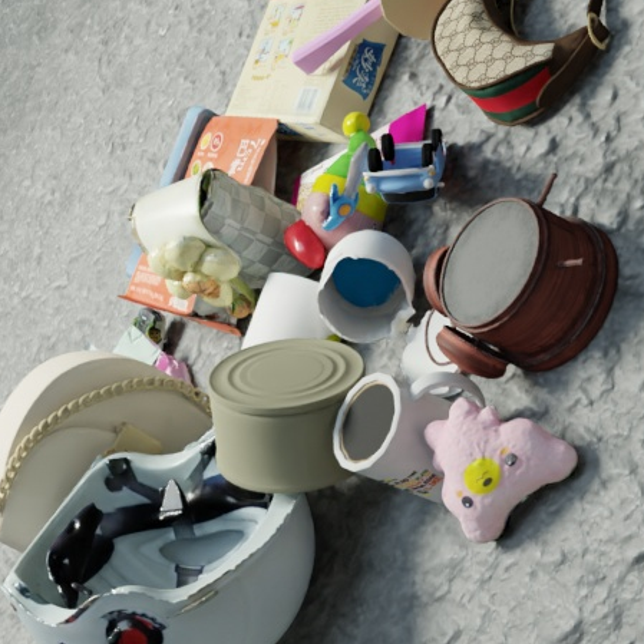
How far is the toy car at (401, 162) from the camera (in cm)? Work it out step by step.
Edge pixels: (366, 166), (446, 166)
Actual span: about 6.6 cm
Apparent span = 446 - 366 = 80 px
Focal length: about 1320 px
Distance from the camera = focal length * actual span / apparent span = 1320 * 6.6 / 80 = 108.9 cm
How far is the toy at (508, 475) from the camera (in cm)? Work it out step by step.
Edge pixels: (465, 536), (569, 443)
Actual span: about 9.6 cm
Apparent span = sqrt((569 - 465)^2 + (536 - 443)^2) = 140 px
Distance from the camera = focal length * actual span / apparent span = 1320 * 9.6 / 140 = 90.5 cm
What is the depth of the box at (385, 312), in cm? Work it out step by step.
Edge pixels: (343, 238), (426, 383)
Actual span: about 13.5 cm
Apparent span = sqrt((426 - 343)^2 + (383 - 238)^2) = 167 px
Distance from the camera = focal length * actual span / apparent span = 1320 * 13.5 / 167 = 106.7 cm
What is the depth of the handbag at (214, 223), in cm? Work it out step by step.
Edge pixels: (130, 215), (309, 272)
Actual span: about 17.4 cm
Apparent span = sqrt((309 - 130)^2 + (272 - 215)^2) = 188 px
Distance from the camera = focal length * actual span / apparent span = 1320 * 17.4 / 188 = 122.2 cm
